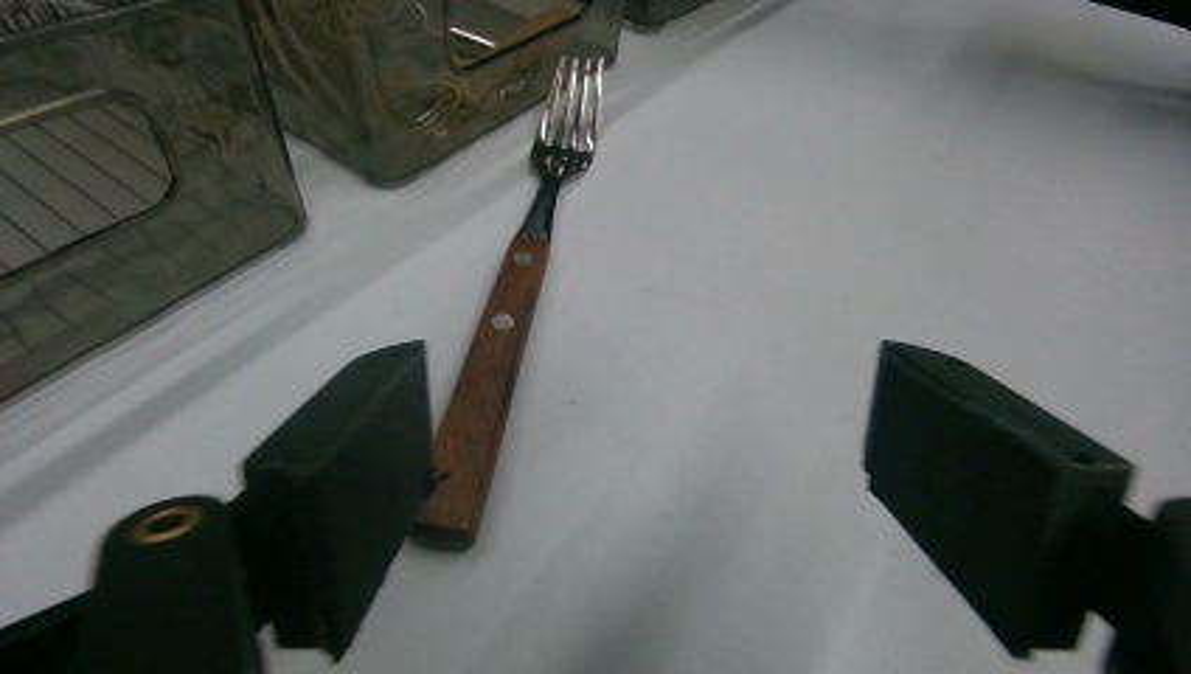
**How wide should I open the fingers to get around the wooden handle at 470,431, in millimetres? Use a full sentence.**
The width across the wooden handle at 470,431 works out to 14 mm.

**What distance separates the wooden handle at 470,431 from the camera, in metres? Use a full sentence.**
The wooden handle at 470,431 has a depth from the camera of 0.150 m.

